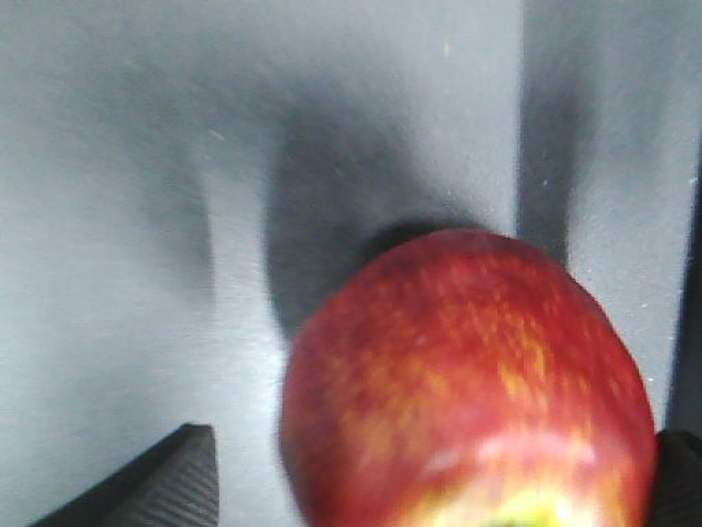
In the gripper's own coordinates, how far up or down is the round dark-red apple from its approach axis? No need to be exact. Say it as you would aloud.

Up twenty millimetres

